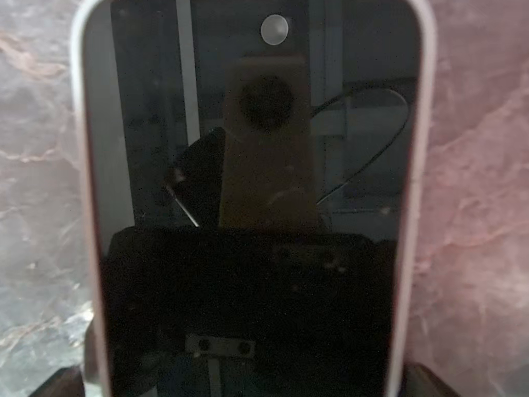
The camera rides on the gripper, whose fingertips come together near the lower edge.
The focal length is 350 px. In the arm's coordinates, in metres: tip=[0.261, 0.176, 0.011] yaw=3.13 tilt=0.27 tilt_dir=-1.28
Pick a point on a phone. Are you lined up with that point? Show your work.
Phone: pixel (233, 287)
Spot straight below the gripper: (237, 389)
Error right in the picture ≈ -0.001 m
Error up in the picture ≈ 0.029 m
Picture right, in the arm's axes = (cos(yaw), sin(yaw)) = (cos(3.13), sin(3.13)) = (-1.000, 0.012)
Picture up, in the arm's axes = (-sin(yaw), cos(yaw)) = (-0.012, -1.000)
Move = error right × picture right + error up × picture up = -0.001 × (-1.000, 0.012) + 0.029 × (-0.012, -1.000) = (0.001, -0.029) m
New position = tip + move = (0.261, 0.176) + (0.001, -0.029) = (0.262, 0.147) m
Distance to move = √(0.001² + (-0.029)²) = 0.029 m
Lined up (within 0.02 m)? 0.029 ≥ 0.02, so no
